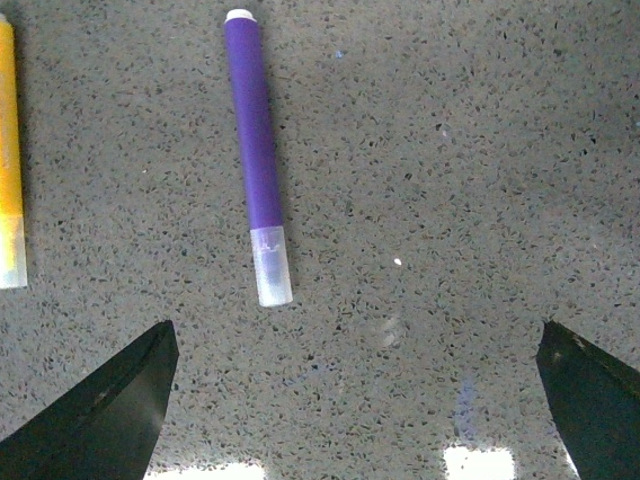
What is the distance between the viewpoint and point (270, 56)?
20.7 cm

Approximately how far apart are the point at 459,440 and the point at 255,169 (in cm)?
15.0

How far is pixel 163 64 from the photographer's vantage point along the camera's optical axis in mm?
211

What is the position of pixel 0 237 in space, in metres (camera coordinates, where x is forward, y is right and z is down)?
(0.210, -0.153, -0.001)

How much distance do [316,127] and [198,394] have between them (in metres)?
0.136

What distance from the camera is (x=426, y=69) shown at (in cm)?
19.9

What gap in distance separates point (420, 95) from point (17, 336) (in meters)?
0.226

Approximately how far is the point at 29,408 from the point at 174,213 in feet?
0.405

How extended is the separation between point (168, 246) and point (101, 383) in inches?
5.60

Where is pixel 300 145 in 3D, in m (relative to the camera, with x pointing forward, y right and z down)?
(0.206, -0.009, -0.043)

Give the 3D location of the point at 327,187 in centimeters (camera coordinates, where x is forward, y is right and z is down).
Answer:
(20.4, 0.3, -2.4)

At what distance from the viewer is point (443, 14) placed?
0.198 m

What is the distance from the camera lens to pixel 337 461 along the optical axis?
205mm

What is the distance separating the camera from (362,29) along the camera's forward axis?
0.663 feet

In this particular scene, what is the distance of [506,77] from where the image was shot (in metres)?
0.196

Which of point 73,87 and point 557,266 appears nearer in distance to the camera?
point 557,266

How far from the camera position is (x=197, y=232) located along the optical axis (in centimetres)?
21.0

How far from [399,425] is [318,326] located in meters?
0.058

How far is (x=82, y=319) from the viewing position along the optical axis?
0.708 feet
